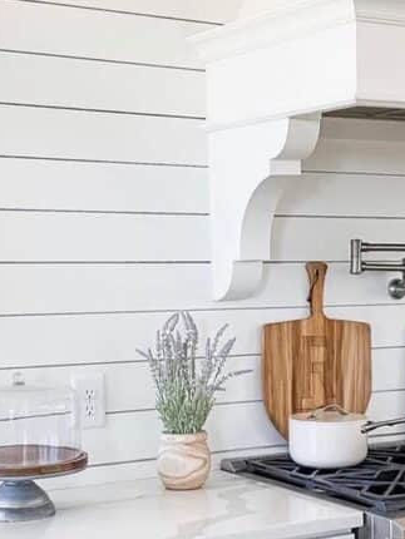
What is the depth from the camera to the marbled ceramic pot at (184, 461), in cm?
259.0
